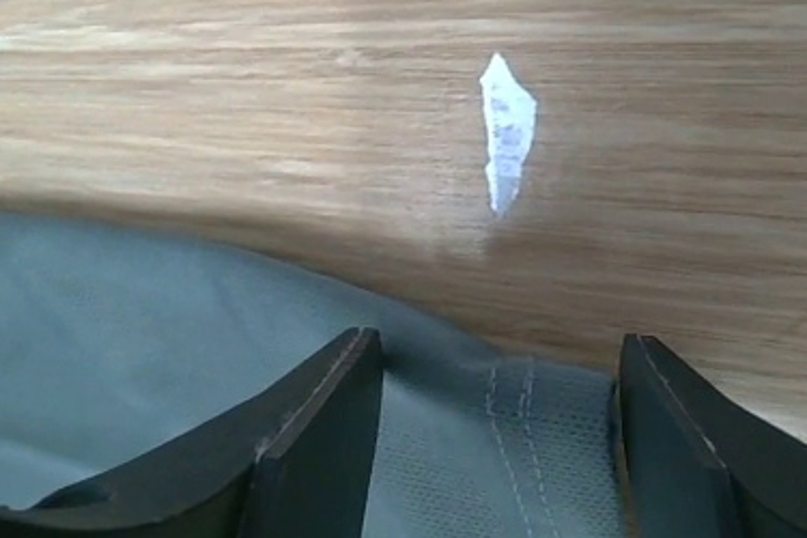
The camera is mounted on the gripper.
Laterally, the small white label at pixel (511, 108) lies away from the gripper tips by 0.3 cm to the right.
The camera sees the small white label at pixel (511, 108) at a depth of 14.8 cm.
